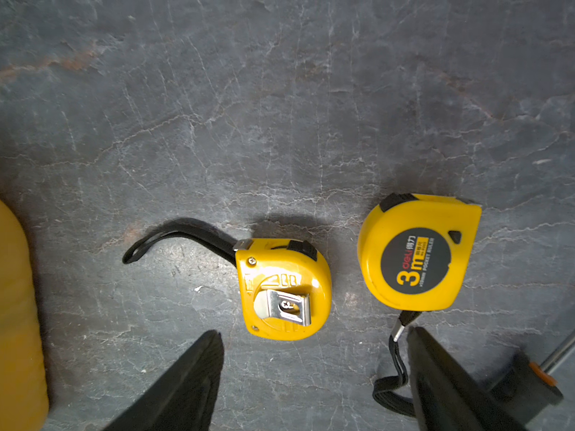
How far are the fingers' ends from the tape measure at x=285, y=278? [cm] 5
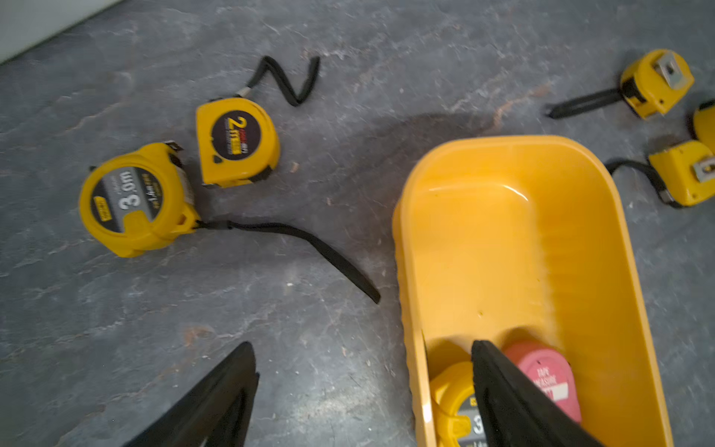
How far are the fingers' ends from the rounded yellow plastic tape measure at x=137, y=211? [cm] 16
